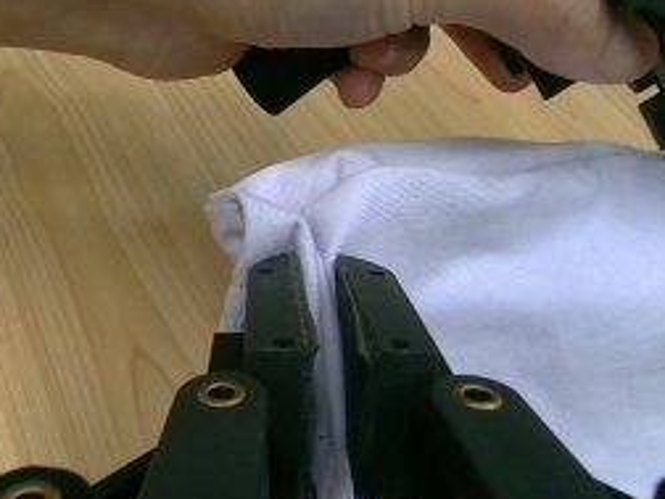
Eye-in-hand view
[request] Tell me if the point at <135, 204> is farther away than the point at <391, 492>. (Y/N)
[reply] Y
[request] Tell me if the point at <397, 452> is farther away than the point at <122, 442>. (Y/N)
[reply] N
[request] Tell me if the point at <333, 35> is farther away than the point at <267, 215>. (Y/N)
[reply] Y
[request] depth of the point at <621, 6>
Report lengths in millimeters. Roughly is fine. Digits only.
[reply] 120
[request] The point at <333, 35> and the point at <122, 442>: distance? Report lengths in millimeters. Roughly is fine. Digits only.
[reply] 115
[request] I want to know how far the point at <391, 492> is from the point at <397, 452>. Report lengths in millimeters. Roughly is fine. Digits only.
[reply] 6
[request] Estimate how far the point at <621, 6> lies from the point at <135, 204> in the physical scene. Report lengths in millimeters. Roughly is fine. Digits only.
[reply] 148
